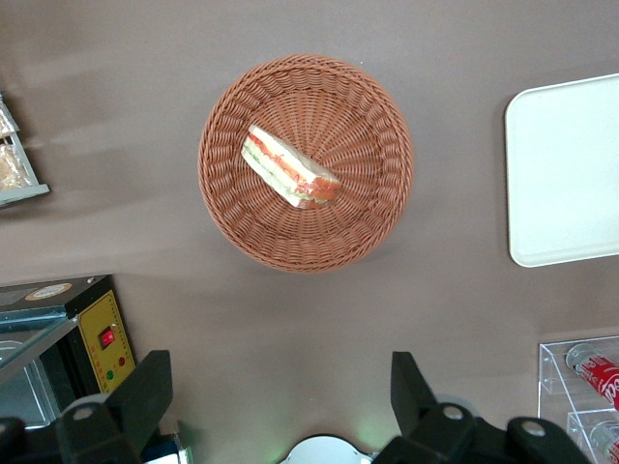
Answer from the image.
### Move the end effector until it points at the basket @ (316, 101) — how far in each direction, sideways and vertical?
21 millimeters right, 179 millimeters up

### Please estimate how far the basket lies ahead of the gripper tips along its pointing axis.
397 millimeters

